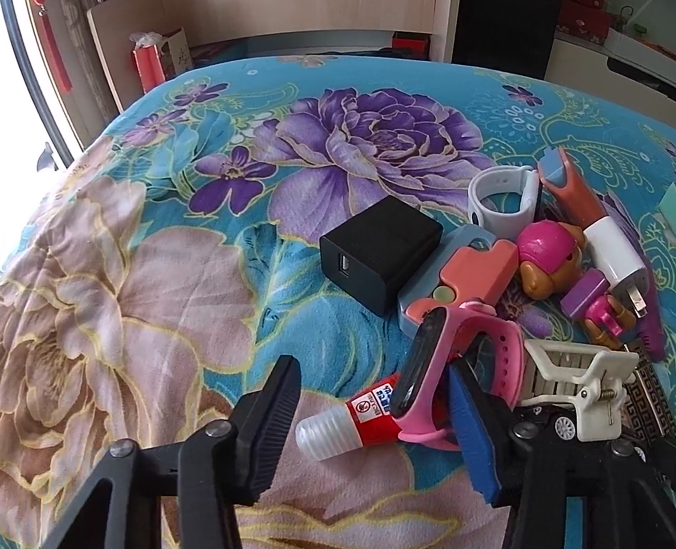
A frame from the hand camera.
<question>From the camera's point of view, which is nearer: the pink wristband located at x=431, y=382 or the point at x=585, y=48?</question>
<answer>The pink wristband located at x=431, y=382.</answer>
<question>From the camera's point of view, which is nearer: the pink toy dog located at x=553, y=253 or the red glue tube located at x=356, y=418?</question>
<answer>The red glue tube.</answer>
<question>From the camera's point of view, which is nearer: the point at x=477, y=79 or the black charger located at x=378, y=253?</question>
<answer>The black charger located at x=378, y=253.</answer>
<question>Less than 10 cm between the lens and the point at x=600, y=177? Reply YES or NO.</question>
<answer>NO.</answer>
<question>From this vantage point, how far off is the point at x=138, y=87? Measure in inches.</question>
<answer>42 in.</answer>
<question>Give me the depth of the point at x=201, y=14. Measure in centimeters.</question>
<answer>111 cm.</answer>
